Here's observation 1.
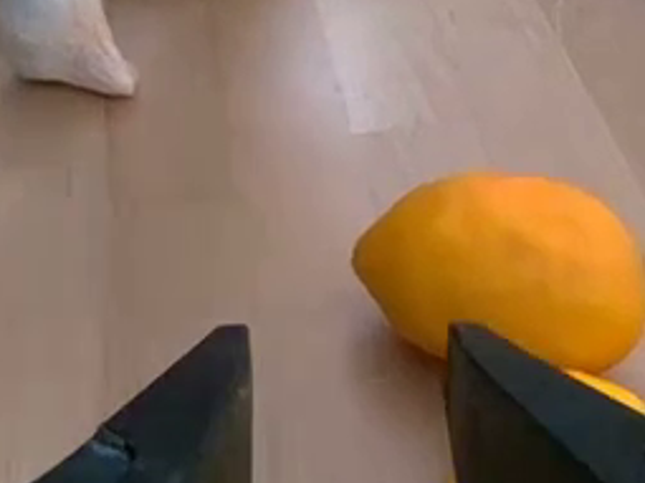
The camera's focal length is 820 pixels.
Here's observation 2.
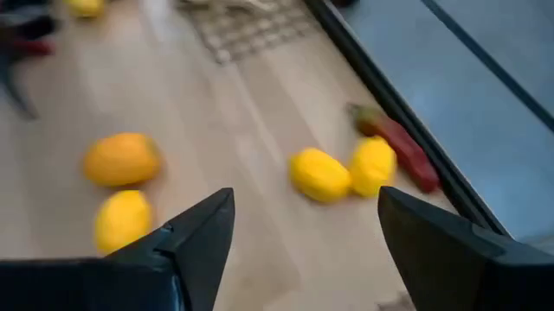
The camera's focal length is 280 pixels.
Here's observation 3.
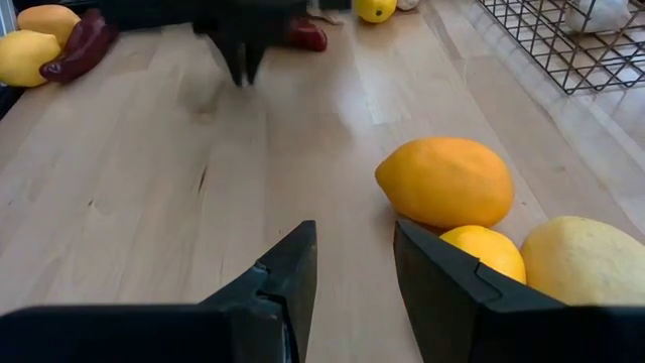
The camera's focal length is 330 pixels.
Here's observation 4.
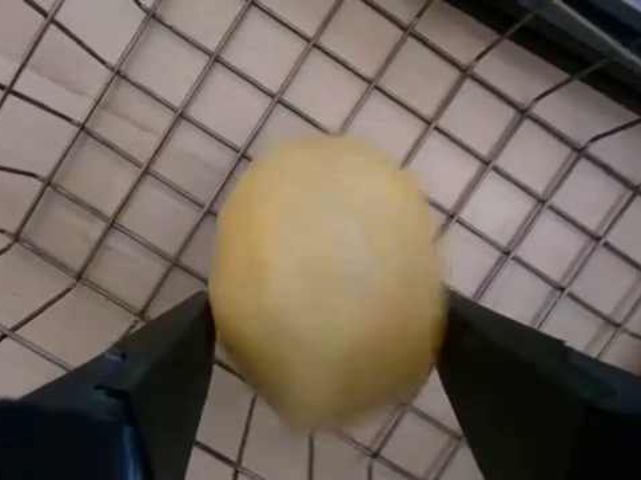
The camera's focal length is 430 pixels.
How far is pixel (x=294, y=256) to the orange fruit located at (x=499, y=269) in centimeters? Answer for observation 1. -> About 8.2cm, straight-line.
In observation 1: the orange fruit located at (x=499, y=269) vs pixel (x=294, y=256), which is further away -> Pixel (x=294, y=256), I'd say.
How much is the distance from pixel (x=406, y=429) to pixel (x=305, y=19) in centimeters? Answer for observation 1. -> My estimate is 19.7cm.
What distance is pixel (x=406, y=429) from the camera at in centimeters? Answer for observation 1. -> I'd say 23.5cm.
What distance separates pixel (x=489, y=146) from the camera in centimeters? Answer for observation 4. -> 18.1cm, roughly.
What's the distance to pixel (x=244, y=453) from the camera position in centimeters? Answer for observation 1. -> The depth is 9.2cm.
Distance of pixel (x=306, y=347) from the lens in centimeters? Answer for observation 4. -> Pixel (x=306, y=347) sits about 8.6cm away.
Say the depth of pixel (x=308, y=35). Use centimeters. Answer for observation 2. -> I'd say 41.5cm.
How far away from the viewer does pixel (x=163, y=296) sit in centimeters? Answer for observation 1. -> 26.5cm, roughly.
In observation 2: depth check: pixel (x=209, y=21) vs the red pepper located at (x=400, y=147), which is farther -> Pixel (x=209, y=21), I'd say.
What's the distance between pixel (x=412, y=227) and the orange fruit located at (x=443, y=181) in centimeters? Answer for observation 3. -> Looks like 9.6cm.
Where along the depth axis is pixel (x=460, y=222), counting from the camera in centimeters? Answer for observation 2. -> 7.4cm.
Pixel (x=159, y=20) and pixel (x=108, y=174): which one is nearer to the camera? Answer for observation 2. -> Pixel (x=108, y=174).
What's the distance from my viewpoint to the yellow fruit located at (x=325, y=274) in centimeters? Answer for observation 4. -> About 8.6cm from the camera.
